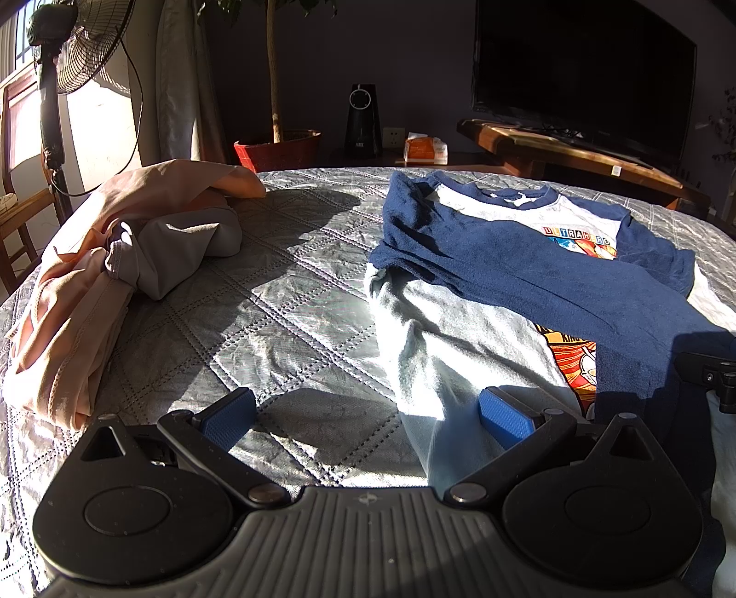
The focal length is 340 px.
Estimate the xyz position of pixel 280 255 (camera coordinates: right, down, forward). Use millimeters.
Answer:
(-67, -45, 262)

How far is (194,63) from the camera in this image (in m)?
0.690

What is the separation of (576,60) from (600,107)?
0.193m

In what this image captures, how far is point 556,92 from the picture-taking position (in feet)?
2.636

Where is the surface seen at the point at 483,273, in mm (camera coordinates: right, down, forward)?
(80, -27, 225)

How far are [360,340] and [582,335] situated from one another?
0.442ft

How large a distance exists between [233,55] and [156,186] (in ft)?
3.274

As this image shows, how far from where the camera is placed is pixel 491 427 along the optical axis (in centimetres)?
12.9

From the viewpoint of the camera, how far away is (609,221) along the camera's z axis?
33.1 centimetres

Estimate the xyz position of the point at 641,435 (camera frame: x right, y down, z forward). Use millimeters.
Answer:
(76, 34, 67)

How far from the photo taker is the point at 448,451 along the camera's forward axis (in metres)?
0.124

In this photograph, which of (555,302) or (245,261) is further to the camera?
(245,261)

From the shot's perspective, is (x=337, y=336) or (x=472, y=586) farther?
(x=337, y=336)

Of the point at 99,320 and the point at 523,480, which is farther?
the point at 99,320

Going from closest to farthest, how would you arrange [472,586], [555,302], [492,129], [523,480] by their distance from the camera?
[472,586], [523,480], [555,302], [492,129]

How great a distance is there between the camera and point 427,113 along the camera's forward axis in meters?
1.089

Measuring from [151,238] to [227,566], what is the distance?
0.242 m

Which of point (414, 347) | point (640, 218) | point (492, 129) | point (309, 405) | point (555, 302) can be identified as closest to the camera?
point (309, 405)

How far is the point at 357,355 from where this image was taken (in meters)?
0.178

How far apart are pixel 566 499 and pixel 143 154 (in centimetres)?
109.7

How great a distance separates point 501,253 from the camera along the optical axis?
0.844ft

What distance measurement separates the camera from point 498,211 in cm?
32.9

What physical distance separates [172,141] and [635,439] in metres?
1.110
